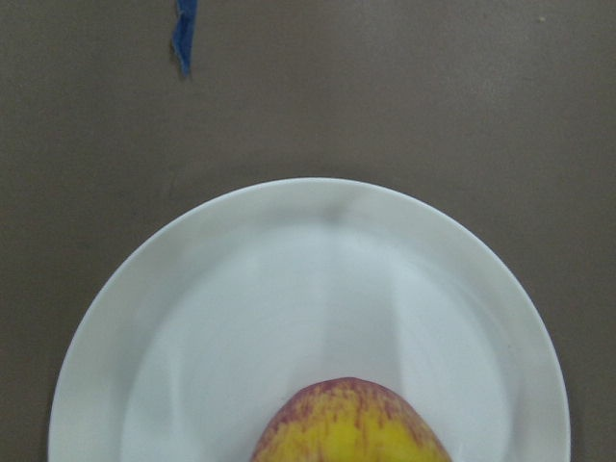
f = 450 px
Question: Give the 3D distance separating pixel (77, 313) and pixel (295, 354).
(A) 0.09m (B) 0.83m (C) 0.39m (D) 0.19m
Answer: A

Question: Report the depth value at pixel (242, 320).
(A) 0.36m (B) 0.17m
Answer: B

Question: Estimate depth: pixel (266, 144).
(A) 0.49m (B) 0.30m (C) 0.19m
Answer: C

